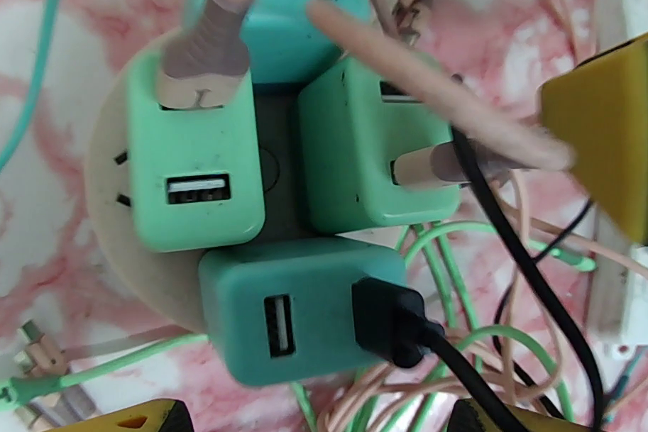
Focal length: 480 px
- Does the mint plug at [374, 147] lie on the left-hand or right-hand side of the gripper?
- right
- Tell me the sideways distance I'd have to cover to line up with the teal plug at [302, 311]. [centimeters]
- right: 0.3 cm
- tell me up or down in the wrist image to point at the mint plug at [374, 147]
- up
- In gripper-forward terms, how far away is the teal plug at [302, 311] from the tips (centimeters)?
- 0.9 cm
- Given the gripper's current pointing direction, how far ahead of the fingertips is the mint plug at [374, 147] (centimeters)?
- 3.3 cm
